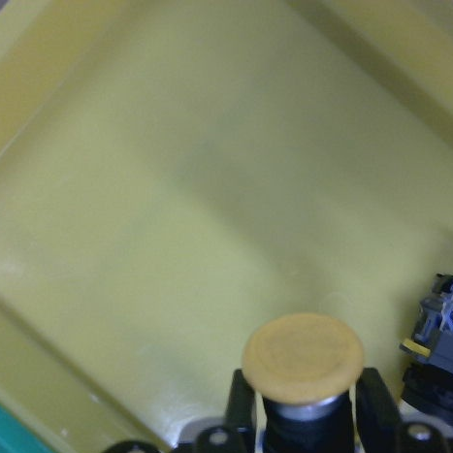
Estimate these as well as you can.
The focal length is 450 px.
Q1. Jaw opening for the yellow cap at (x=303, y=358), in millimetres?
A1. 37 millimetres

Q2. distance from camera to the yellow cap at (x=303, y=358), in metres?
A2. 0.140 metres

